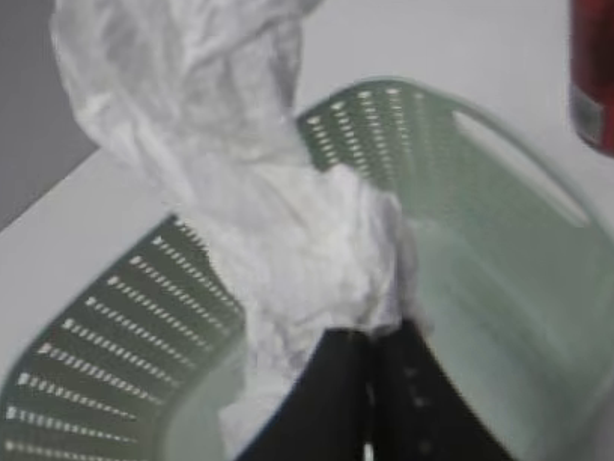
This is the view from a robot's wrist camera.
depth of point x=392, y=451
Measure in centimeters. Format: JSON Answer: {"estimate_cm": 9.3}
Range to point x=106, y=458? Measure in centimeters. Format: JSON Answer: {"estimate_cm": 30.8}
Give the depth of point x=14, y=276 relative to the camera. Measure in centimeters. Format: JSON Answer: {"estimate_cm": 39.1}
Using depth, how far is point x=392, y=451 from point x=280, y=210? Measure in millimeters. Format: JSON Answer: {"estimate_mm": 47}
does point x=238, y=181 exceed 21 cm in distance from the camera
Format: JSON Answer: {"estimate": false}
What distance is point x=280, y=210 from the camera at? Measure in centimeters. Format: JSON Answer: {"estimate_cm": 12.4}
